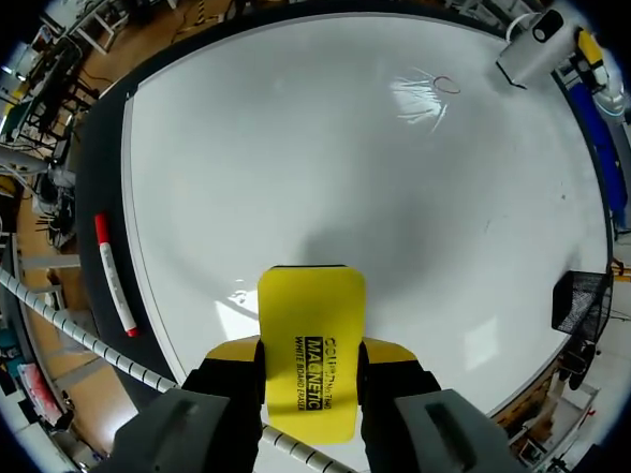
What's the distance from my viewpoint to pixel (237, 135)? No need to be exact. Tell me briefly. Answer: Pixel (237, 135) lies at roughly 18 centimeters from the camera.
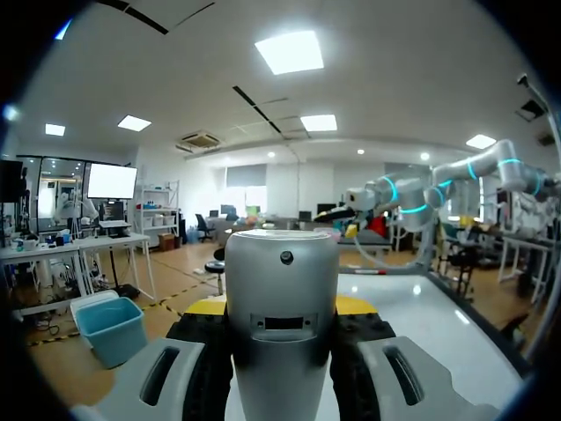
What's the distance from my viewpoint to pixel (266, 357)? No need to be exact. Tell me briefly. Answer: Pixel (266, 357) lies at roughly 6 centimeters from the camera.
